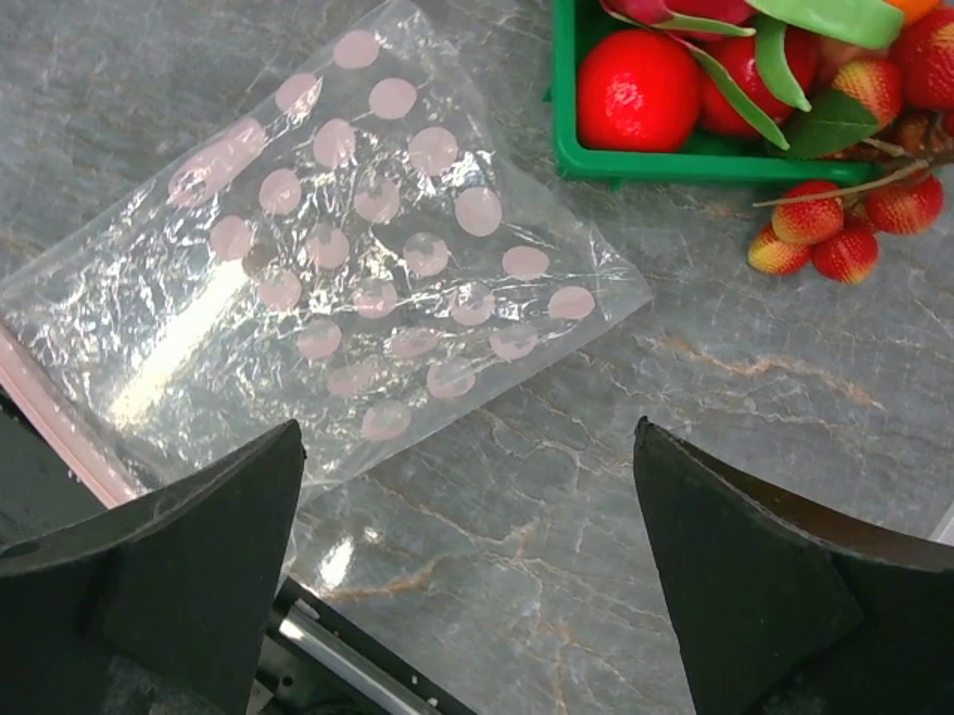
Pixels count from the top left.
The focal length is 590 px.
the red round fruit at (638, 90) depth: 32.4 cm
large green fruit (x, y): large green fruit not found
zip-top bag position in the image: (345, 283)
